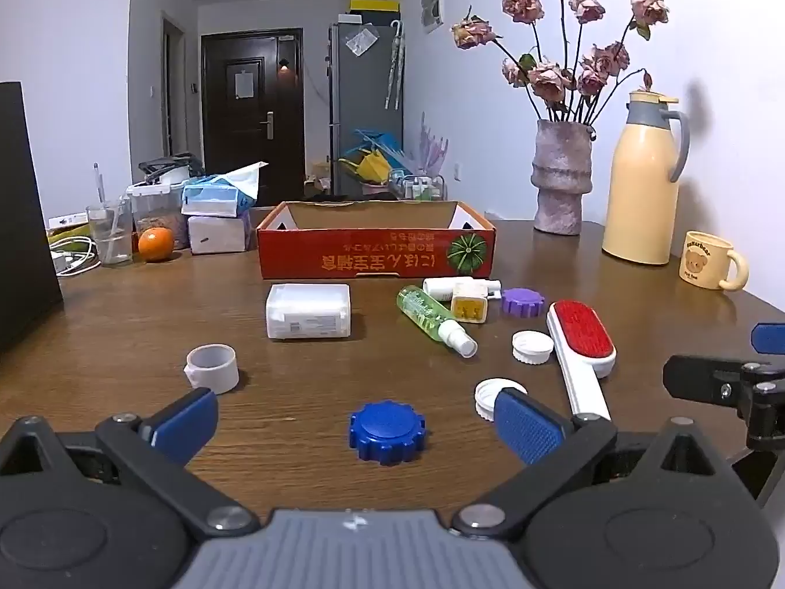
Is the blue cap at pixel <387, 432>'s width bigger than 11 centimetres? no
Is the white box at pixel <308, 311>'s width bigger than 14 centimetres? no
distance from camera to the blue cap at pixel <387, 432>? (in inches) Looking through the camera, the blue cap at pixel <387, 432> is about 10.8 inches away.
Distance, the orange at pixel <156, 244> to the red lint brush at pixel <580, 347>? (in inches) Measured point to point, the orange at pixel <156, 244> and the red lint brush at pixel <580, 347> are 25.3 inches apart.
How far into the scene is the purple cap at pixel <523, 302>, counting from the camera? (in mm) The depth of the purple cap at pixel <523, 302> is 477 millimetres.
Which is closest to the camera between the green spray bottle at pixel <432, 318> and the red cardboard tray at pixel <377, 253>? In this photo, of the green spray bottle at pixel <432, 318> and the red cardboard tray at pixel <377, 253>, the one closer to the camera is the green spray bottle.
